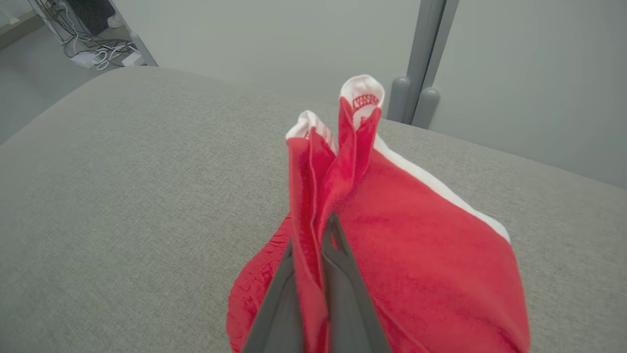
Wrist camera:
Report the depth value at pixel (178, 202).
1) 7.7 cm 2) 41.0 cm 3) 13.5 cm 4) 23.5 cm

4

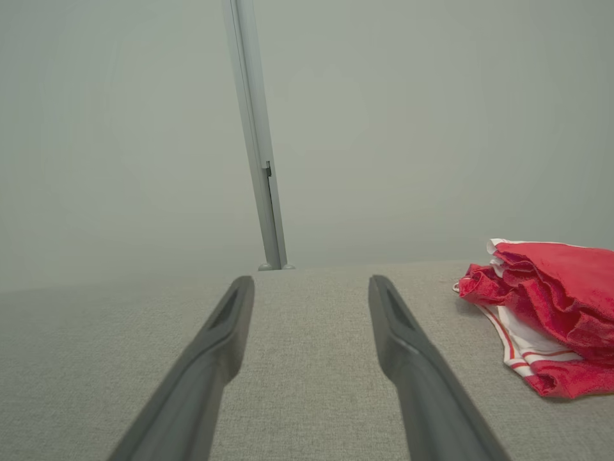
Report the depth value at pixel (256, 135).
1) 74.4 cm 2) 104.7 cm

1

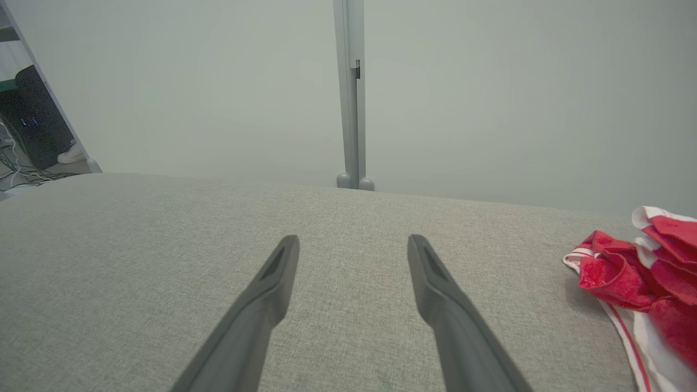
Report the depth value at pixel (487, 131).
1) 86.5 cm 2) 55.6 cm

2

